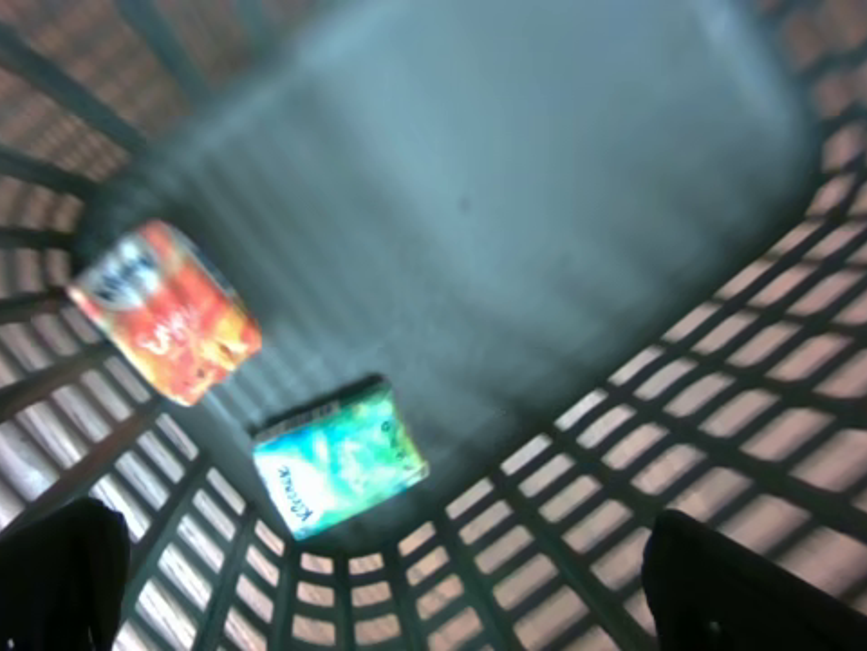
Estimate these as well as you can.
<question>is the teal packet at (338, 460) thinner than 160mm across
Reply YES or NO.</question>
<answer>YES</answer>
